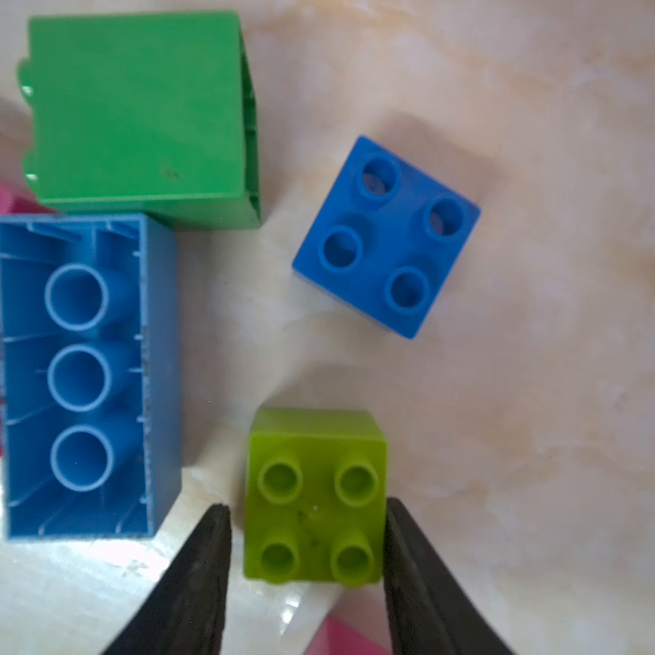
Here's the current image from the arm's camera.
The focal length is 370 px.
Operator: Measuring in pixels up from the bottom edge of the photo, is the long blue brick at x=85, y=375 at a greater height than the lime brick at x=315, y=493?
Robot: yes
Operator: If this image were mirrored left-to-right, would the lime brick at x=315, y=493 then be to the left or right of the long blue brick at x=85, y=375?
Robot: left
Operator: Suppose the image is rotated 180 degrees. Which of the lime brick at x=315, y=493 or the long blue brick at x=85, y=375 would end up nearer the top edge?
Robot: the lime brick
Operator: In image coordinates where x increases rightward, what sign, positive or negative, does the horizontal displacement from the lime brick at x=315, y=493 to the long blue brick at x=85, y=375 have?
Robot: negative
